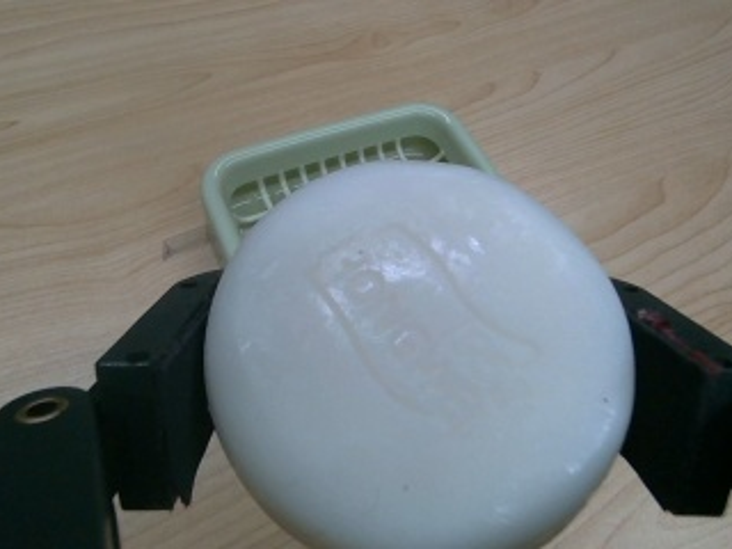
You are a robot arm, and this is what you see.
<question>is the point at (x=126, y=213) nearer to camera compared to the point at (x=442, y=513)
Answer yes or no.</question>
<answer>No</answer>
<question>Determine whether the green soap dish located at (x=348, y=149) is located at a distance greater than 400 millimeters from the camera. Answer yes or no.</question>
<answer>No</answer>
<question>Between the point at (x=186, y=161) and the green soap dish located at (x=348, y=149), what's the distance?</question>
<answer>About 81 millimeters</answer>
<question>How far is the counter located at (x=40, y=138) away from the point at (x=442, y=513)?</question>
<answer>About 261 millimeters</answer>
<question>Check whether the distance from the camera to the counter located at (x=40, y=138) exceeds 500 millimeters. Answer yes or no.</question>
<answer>No</answer>
